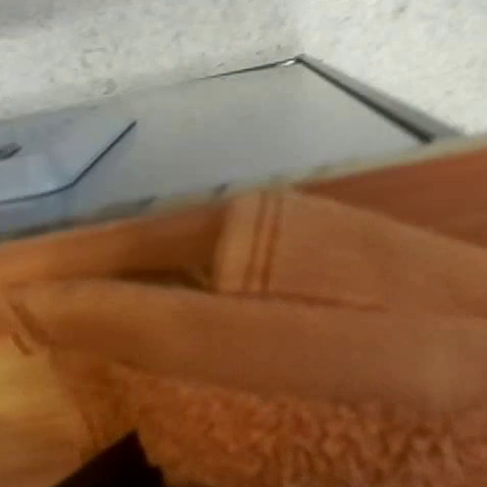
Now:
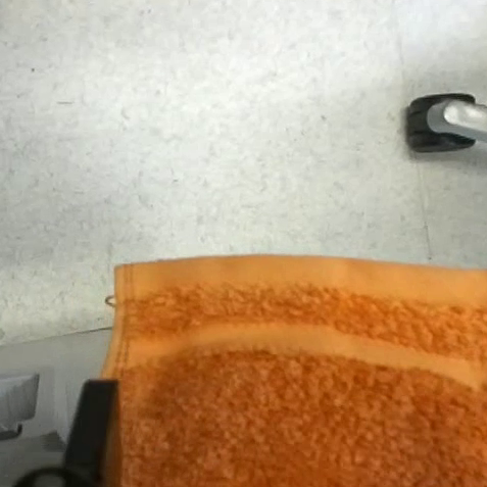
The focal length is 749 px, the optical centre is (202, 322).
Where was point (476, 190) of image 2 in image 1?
out of view
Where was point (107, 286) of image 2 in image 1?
[229, 24]
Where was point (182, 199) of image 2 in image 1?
out of view
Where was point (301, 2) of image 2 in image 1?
out of view
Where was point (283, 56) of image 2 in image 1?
out of view
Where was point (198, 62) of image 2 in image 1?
out of view
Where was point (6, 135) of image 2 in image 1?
out of view
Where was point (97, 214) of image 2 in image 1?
out of view
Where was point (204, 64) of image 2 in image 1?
out of view
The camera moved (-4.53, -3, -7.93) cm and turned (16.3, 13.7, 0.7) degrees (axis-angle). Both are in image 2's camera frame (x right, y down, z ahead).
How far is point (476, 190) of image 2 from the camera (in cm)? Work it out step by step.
In image 1: out of view, so can't triangulate
Depth ~ 84.8 cm
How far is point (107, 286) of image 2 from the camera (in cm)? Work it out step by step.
In image 1: (229, 24)
Lens distortion: small
Corrected for the turn = (229, 24) rotated by (-16.3, -13.7, -0.7) degrees = (49, 249)
Parallax in x = 49 - 107 = -58 px
Pixels from centre = 49 - 202 = -153 px
Depth = (focal length * move right - pixels from centre * move ahead) / parallax = (749 * (-4.53) - (-153) * (-7.93)) / (-58) = (-3392.97 - 1213.29) / (-58) = -4606.26 / (-58) = 79.4 cm
